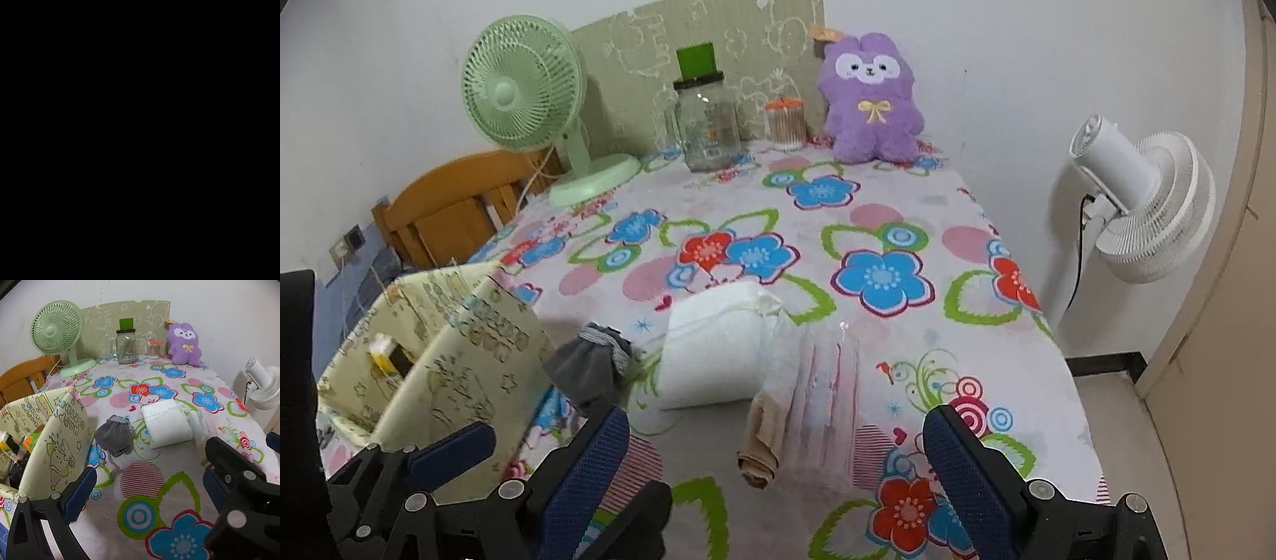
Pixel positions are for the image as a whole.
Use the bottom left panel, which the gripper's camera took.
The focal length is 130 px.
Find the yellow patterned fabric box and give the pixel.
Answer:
(62,435)

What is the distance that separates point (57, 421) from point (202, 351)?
684 mm

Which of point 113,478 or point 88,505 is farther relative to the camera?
point 113,478

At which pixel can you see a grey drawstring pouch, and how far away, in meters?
(115, 435), 0.180 meters

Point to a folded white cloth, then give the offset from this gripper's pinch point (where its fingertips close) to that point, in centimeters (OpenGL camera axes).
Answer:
[169, 426], offset (3.6, 3.5, -7.0)

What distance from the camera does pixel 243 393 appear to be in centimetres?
68.5

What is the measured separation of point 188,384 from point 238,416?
0.16 metres

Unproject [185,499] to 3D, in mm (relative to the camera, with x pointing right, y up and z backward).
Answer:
(55, -97, -135)

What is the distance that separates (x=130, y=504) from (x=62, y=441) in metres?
0.11

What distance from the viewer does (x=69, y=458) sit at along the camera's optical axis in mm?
132

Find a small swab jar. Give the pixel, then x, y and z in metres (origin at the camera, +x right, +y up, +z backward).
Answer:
(153,349), at (0.053, 0.294, -0.495)

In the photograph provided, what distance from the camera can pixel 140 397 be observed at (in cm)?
29.9

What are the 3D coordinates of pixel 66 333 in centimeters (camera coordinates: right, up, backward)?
(-24.7, 29.0, -31.9)

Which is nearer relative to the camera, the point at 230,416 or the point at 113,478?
the point at 113,478

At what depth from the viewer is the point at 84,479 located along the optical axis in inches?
3.37

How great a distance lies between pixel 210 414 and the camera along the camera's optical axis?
0.25 metres

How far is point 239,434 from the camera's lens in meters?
0.20

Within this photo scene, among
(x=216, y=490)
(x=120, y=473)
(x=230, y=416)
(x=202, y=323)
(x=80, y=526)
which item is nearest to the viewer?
(x=216, y=490)

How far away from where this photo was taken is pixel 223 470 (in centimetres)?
6.0

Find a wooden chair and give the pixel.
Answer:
[16,381]

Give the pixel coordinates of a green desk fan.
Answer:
[56, 329]

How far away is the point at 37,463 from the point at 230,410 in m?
0.35

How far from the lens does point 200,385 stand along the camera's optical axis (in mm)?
340
